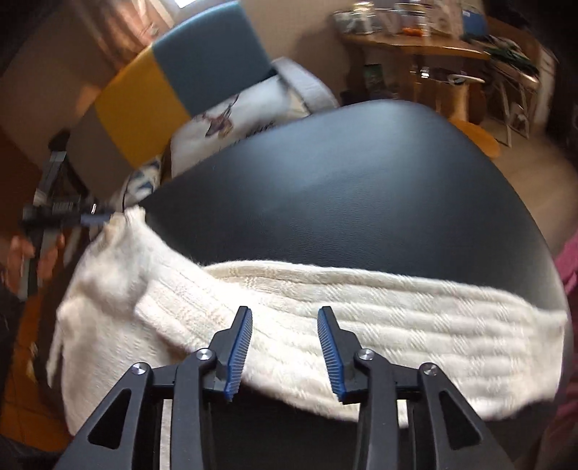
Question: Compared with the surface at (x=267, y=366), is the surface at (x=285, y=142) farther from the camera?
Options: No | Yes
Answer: Yes

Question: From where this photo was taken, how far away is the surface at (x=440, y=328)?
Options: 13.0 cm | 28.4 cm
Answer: 13.0 cm

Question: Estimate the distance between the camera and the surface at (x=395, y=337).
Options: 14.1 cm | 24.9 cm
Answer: 14.1 cm

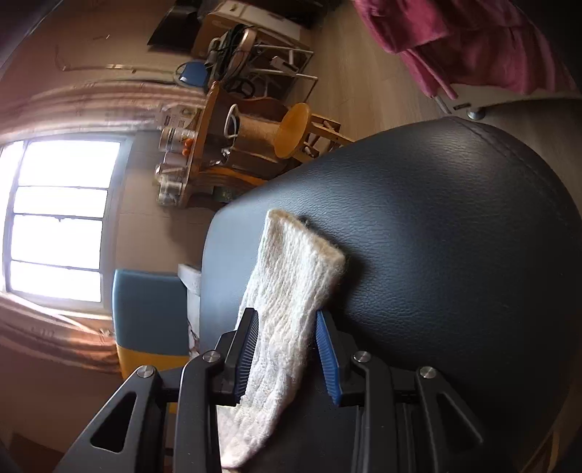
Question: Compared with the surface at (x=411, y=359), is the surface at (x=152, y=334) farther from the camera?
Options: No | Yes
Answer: Yes

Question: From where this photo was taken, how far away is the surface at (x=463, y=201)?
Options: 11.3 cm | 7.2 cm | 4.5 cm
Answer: 7.2 cm

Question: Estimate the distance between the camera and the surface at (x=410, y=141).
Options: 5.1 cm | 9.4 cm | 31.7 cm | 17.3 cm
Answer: 9.4 cm

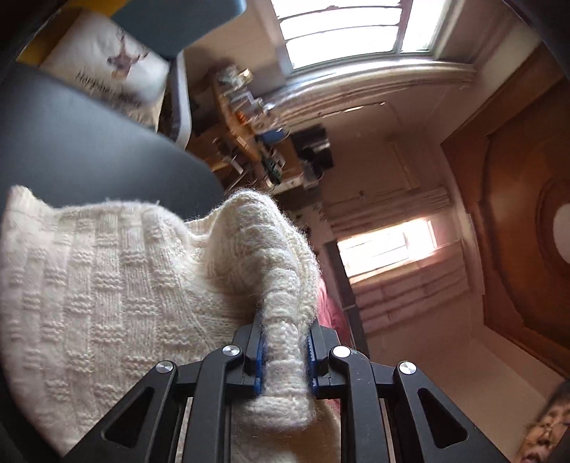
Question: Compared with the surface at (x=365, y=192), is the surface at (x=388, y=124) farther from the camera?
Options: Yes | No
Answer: No

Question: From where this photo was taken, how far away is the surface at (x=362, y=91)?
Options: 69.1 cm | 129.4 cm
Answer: 129.4 cm

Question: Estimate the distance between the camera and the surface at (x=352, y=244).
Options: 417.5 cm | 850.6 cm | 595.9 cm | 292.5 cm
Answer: 292.5 cm

